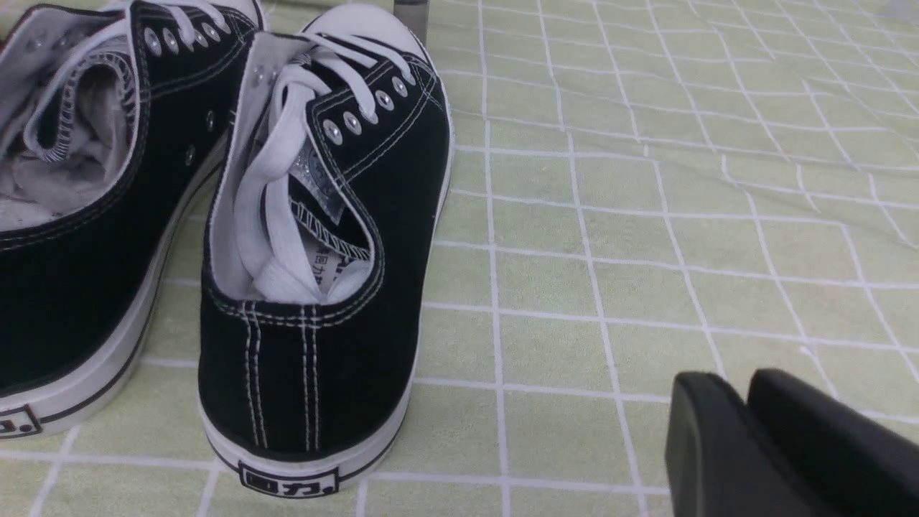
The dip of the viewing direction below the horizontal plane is 43°.
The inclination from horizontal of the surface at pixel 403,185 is 42°.
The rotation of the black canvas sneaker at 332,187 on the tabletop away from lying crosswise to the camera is 89°.
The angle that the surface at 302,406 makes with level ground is 85°.
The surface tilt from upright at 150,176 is 2°.
